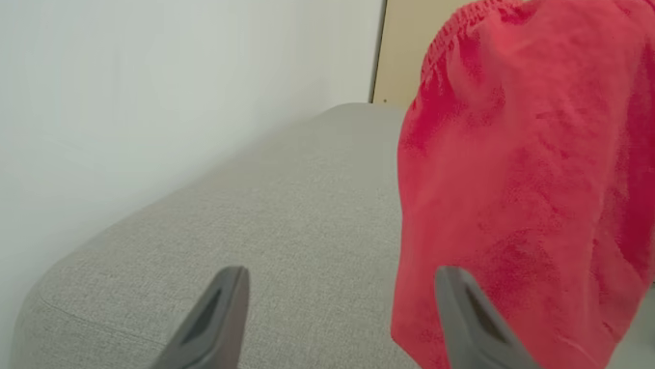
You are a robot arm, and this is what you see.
the spot at pixel (x=335, y=363) depth (from camera): 13.8 in
the spot at pixel (x=266, y=157) depth (from camera): 27.4 in
the spot at pixel (x=463, y=306) depth (from camera): 3.9 in
the spot at pixel (x=482, y=354) depth (from camera): 3.4 in
the spot at pixel (x=291, y=8) depth (from camera): 43.3 in
the spot at pixel (x=487, y=207) depth (from camera): 6.9 in
